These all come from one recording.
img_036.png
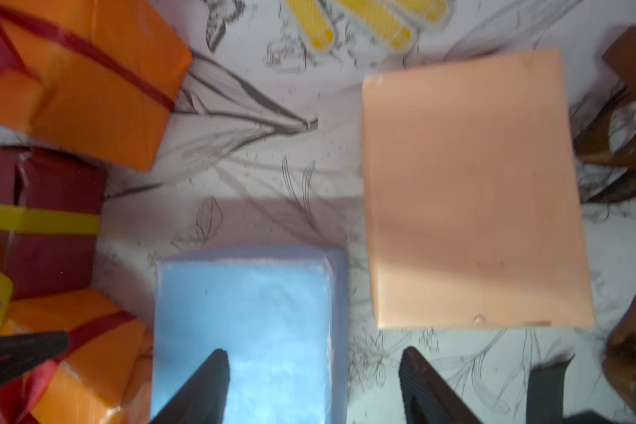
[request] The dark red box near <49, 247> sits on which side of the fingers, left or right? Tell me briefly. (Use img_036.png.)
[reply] Left, I think.
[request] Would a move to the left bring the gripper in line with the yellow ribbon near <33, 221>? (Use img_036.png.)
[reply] Yes
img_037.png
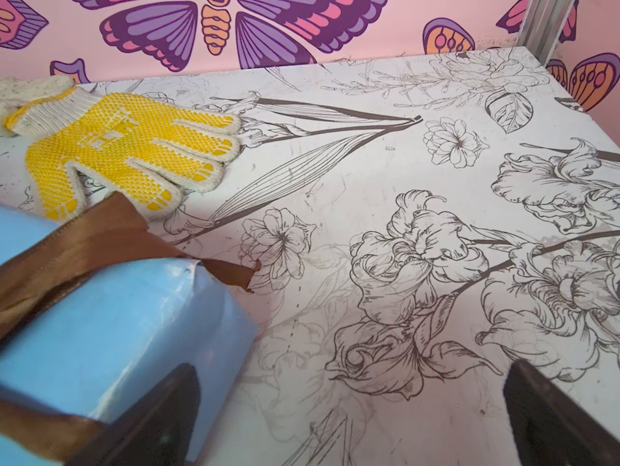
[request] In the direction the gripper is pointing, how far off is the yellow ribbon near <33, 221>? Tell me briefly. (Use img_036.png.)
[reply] The yellow ribbon near <33, 221> is 138 mm ahead.
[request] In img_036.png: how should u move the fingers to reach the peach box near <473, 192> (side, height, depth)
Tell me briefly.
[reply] 103 mm to the right, 27 mm up and 95 mm forward to get there.
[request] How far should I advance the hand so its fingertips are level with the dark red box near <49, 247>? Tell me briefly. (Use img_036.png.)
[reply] Approximately 140 mm.
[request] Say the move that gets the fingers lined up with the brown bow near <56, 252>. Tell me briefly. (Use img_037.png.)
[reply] Move the gripper 112 mm to the left and 19 mm up.
